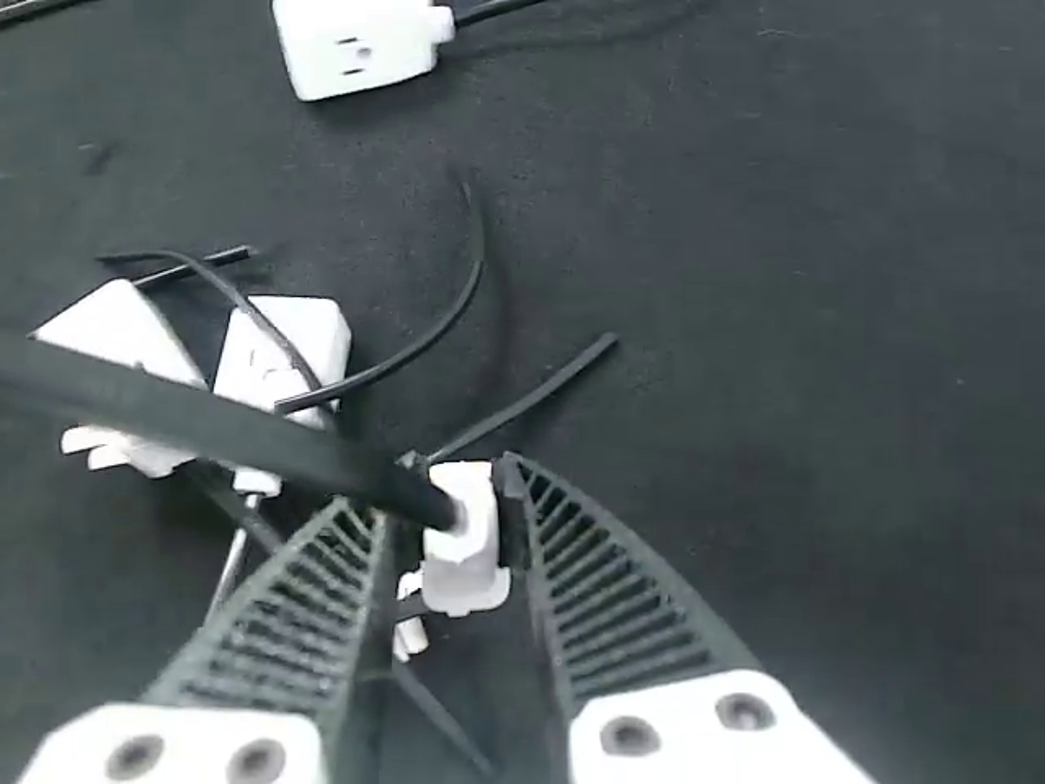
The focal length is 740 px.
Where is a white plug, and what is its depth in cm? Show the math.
Pixel: (346, 48)
Edge pixels: (283, 50), (435, 50)
Size in pixels = 435 - 283 = 152 px
True size: about 5.1 cm
Depth = focal length * true size / size in pixels = 740 * 5.1 / 152 = 24.8 cm
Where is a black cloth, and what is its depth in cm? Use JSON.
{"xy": [789, 195], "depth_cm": 24.6}
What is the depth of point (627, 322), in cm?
23.1
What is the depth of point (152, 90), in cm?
27.3
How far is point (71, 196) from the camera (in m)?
0.256
